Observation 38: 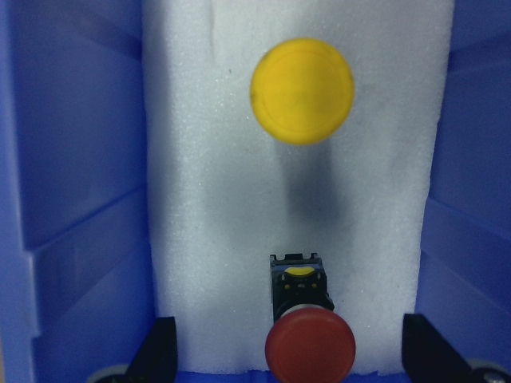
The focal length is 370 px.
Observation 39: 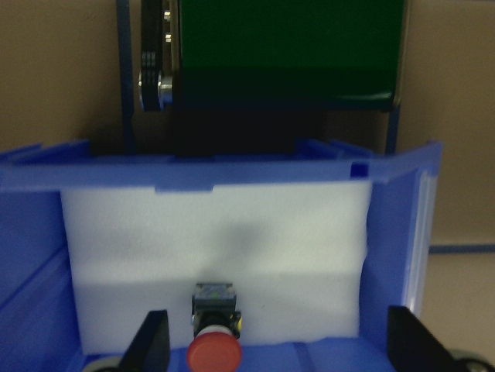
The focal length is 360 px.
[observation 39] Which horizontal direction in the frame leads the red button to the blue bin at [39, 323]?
left

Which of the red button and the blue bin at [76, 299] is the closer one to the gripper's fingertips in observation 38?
the red button

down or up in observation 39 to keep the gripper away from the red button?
up

